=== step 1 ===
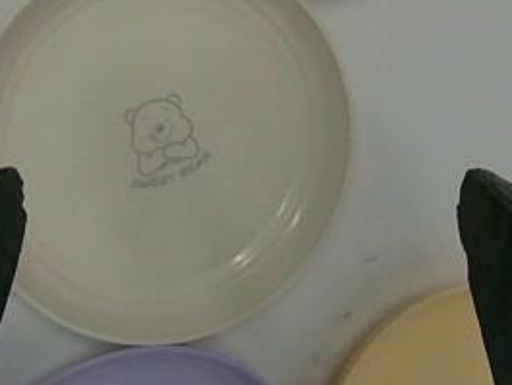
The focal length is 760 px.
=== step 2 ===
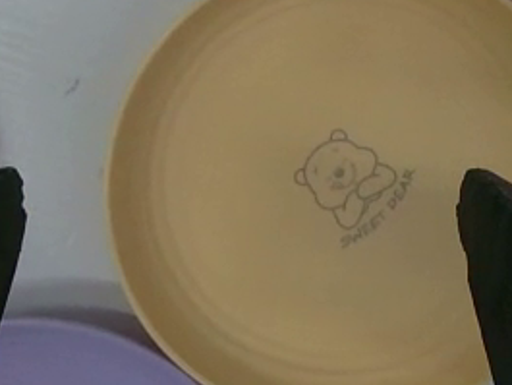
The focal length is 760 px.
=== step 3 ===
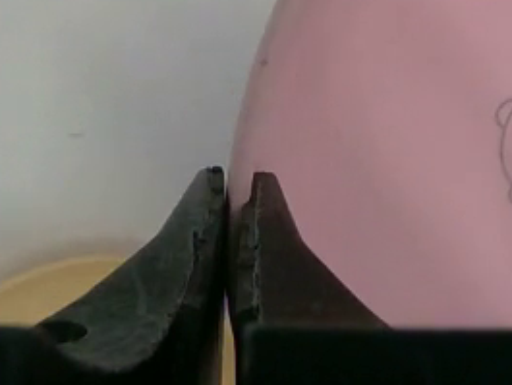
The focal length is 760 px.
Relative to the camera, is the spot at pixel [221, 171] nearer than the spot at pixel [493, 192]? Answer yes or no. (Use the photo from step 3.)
yes
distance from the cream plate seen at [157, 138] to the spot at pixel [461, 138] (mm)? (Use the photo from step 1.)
It comes to 192 mm.
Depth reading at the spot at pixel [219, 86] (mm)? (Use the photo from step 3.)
Looks like 406 mm.
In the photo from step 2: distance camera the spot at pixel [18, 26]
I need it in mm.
About 310 mm from the camera.
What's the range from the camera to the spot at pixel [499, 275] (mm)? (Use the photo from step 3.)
Maybe 193 mm.
